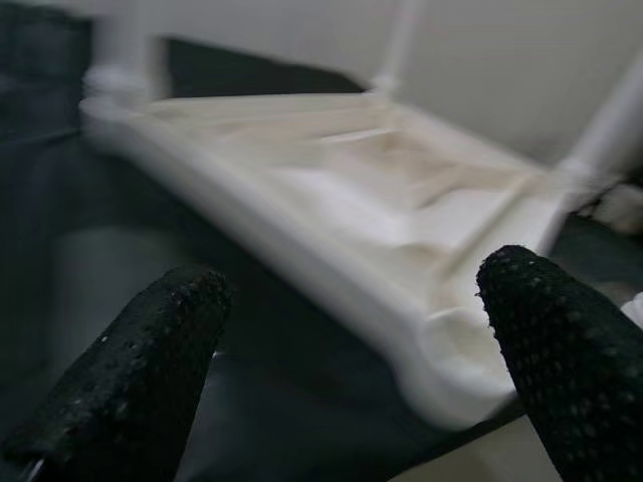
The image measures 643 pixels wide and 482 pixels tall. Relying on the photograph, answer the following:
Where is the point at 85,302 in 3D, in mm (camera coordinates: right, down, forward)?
(-131, 35, 224)

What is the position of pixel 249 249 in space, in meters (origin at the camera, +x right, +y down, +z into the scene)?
(-0.056, 0.008, 0.309)

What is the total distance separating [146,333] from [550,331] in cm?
7.0

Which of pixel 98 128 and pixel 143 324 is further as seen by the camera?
pixel 98 128

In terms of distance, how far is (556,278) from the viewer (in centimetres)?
8.0

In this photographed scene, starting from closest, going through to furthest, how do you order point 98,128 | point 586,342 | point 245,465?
point 586,342
point 245,465
point 98,128

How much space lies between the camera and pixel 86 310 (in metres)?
0.22

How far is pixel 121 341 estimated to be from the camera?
0.06 m

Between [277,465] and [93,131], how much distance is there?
32.6 centimetres

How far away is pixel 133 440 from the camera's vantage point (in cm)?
5.9

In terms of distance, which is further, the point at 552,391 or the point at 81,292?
the point at 81,292

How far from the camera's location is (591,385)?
0.06 m

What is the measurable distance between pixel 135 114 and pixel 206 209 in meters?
0.11

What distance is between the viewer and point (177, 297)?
0.245 ft

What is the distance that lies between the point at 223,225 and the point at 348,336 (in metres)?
0.13

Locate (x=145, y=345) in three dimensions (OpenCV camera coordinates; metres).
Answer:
(-0.028, 0.017, 0.063)

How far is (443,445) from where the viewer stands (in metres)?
0.24

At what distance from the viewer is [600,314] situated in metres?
0.07

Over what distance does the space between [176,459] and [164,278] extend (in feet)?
0.11

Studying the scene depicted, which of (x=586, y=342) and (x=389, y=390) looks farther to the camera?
(x=389, y=390)

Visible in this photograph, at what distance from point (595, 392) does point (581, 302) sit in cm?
1.6

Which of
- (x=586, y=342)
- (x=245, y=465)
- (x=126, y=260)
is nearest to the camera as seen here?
(x=586, y=342)

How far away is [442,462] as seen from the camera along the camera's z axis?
23.2 cm
